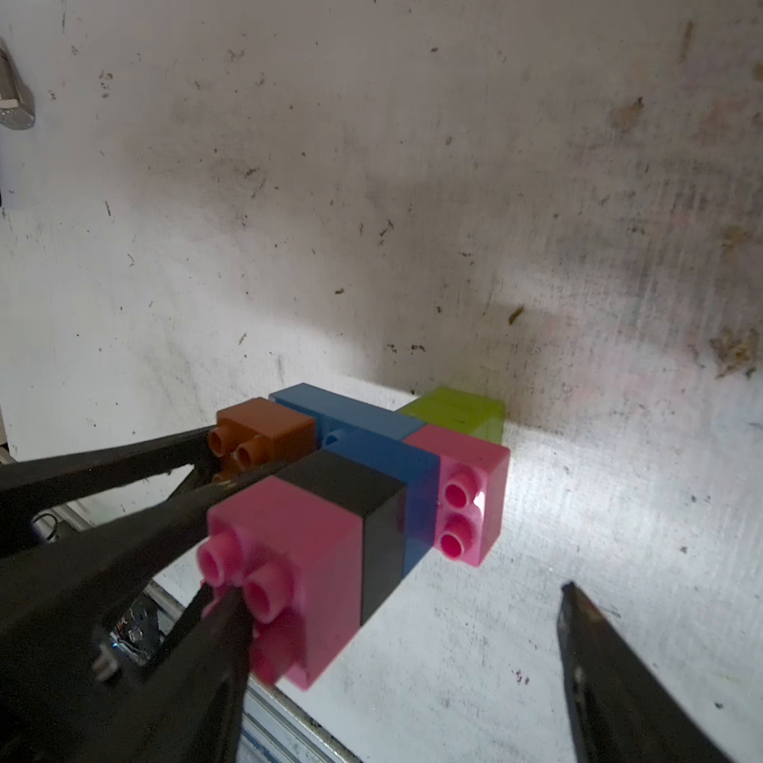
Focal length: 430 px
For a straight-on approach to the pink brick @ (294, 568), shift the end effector 25mm to the left and 12mm up.
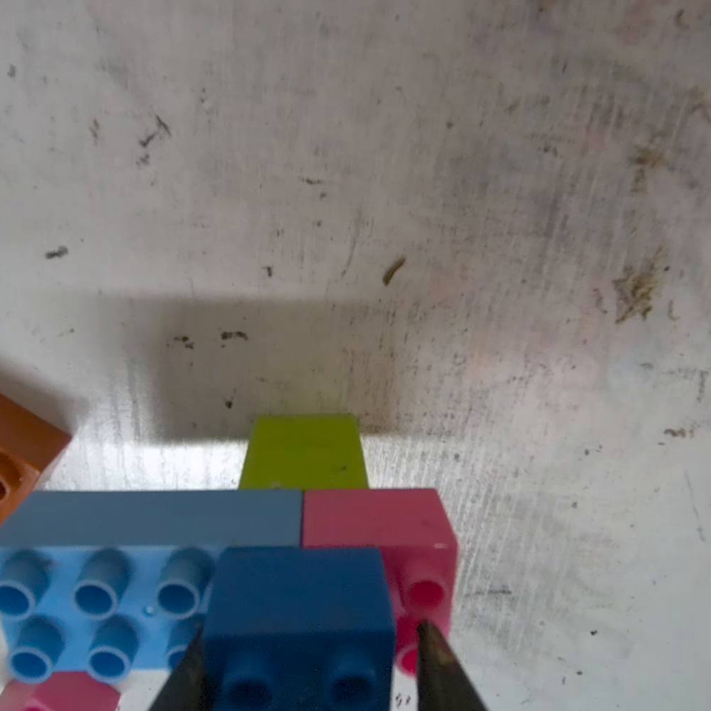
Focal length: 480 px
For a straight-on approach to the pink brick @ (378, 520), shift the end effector 11mm to the right and 20mm up.
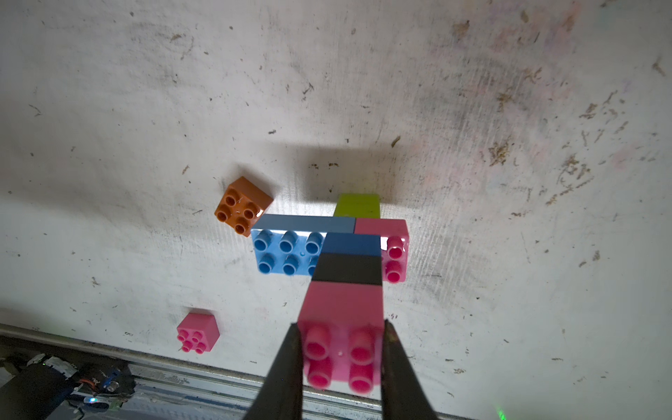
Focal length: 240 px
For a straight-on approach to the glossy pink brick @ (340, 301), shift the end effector 1mm to the left and 15mm up.
